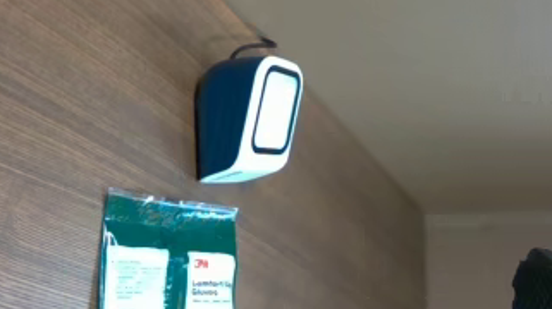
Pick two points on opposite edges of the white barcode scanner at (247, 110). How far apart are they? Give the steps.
Physical size ≈ 9.8 cm
Edge pixels: (196, 110), (296, 110)
Apparent size = 296 - 196 = 100 px
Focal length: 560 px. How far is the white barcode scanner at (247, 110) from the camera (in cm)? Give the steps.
Depth = focal length * physical size / apparent size = 560 * 9.8 / 100 = 54.9 cm
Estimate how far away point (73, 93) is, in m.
0.43
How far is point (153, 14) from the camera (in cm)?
52.4
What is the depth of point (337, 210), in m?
0.78
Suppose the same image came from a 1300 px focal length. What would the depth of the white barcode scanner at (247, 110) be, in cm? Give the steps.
Depth = focal length * physical size / apparent size = 1300 * 9.8 / 100 = 127.4 cm
